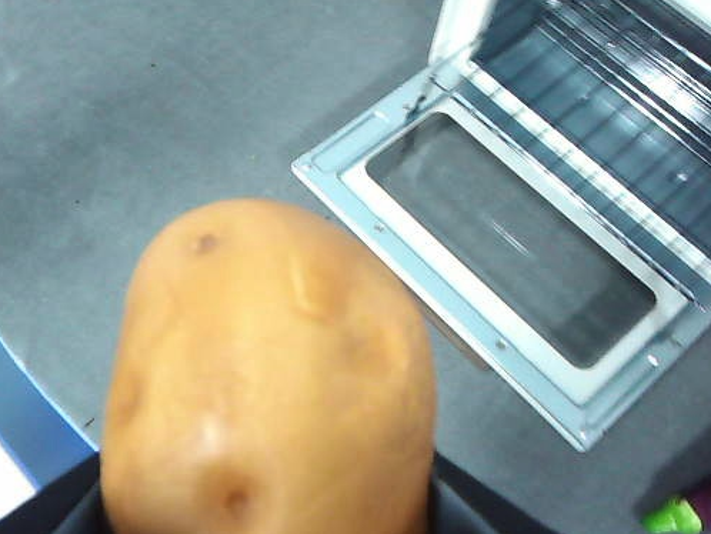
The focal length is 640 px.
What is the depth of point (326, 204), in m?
0.484
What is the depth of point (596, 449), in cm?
46.7
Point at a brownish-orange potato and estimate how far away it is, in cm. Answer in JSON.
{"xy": [266, 409], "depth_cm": 8.7}
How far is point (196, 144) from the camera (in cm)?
55.2
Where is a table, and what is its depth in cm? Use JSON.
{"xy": [96, 166], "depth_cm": 54.6}
